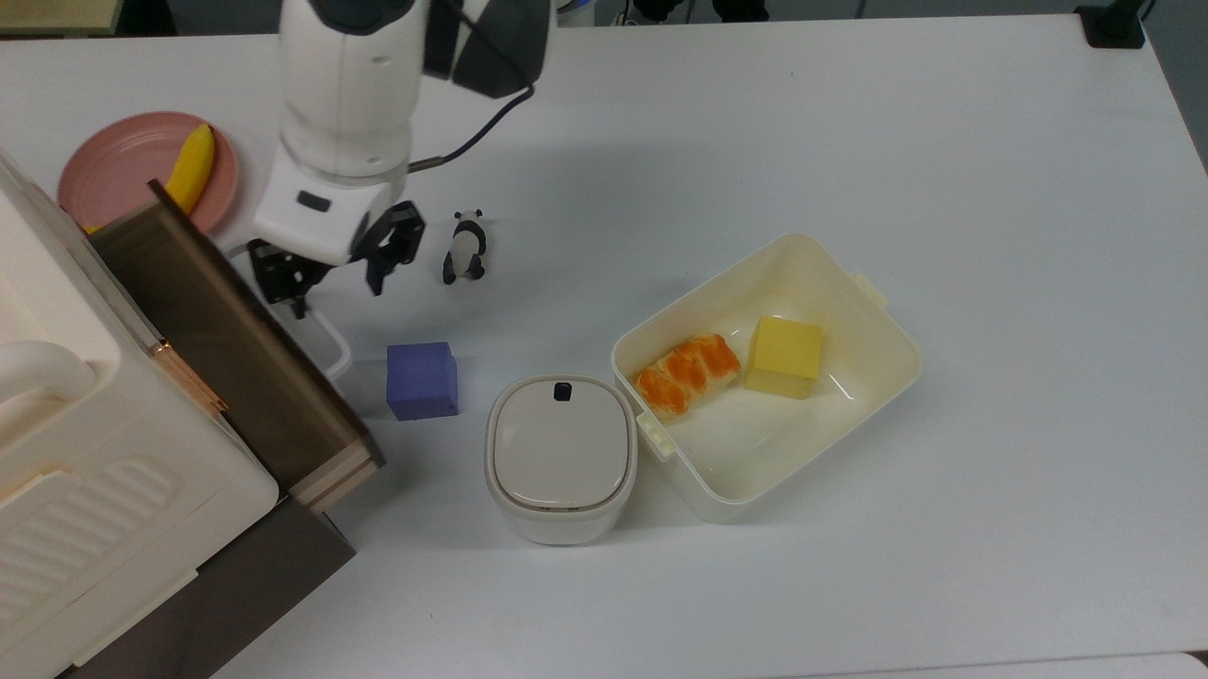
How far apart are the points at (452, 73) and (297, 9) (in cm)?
13.8
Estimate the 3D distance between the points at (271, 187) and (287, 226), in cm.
3.0
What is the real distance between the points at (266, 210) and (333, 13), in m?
0.150
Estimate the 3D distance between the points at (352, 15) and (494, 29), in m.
0.117
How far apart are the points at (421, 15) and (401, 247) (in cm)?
27.6
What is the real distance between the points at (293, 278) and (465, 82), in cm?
23.5
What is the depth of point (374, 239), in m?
0.648
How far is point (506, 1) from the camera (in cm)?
55.6
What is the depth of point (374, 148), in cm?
54.8
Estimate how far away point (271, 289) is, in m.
0.679
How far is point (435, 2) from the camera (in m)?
0.548
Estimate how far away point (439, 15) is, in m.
0.552
